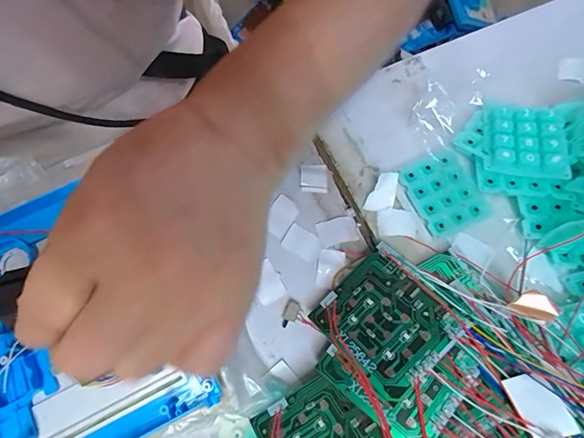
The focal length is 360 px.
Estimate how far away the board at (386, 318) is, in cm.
22.6
